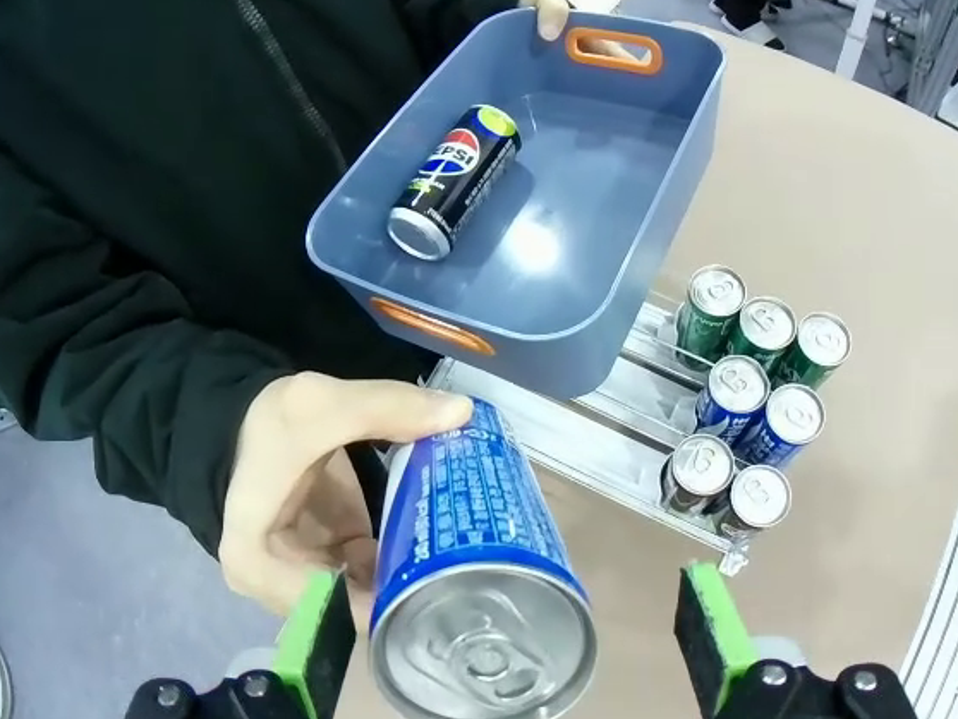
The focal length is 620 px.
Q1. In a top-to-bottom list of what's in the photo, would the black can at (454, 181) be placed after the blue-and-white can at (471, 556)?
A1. No.

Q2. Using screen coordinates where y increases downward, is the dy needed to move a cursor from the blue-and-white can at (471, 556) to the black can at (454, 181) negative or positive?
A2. Negative.

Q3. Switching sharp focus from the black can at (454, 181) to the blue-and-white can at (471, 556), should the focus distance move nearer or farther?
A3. Nearer.

